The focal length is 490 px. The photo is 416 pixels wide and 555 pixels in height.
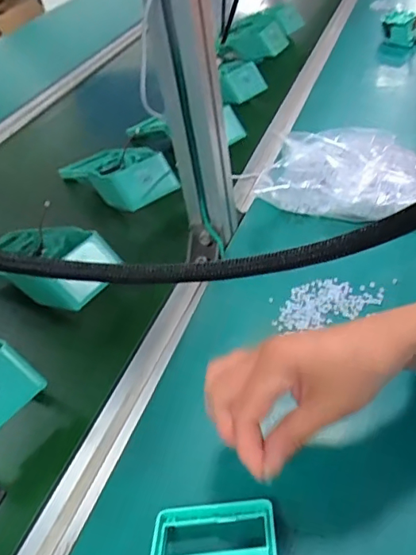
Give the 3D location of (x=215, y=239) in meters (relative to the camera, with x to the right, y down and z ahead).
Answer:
(0.011, -0.038, 0.542)

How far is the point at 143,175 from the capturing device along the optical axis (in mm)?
638

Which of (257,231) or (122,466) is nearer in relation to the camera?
(122,466)

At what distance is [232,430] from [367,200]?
0.364 metres

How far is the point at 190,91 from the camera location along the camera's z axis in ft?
1.534

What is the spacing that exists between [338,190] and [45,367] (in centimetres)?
35.8

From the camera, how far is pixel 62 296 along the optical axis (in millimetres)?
500

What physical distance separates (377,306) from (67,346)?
1.005 ft

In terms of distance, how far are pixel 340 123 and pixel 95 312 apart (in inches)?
35.00

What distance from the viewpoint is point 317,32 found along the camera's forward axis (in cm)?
117.1

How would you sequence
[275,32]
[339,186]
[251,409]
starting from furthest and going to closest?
[275,32]
[339,186]
[251,409]

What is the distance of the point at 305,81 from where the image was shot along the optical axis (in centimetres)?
108.9

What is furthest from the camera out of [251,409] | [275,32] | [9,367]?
[275,32]

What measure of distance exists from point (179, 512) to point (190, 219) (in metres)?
0.314

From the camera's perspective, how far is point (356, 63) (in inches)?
40.62

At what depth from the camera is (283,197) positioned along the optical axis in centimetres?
61.4

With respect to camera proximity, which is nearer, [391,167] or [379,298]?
[379,298]

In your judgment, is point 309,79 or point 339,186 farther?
point 309,79

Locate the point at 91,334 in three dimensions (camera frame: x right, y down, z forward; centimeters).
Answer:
(-11.4, 6.1, 51.1)

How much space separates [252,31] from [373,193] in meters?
0.583

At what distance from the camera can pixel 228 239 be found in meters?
0.563

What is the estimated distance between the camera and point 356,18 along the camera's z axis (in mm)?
1013

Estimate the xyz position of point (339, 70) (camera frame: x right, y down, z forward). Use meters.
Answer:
(0.281, -0.423, 1.063)
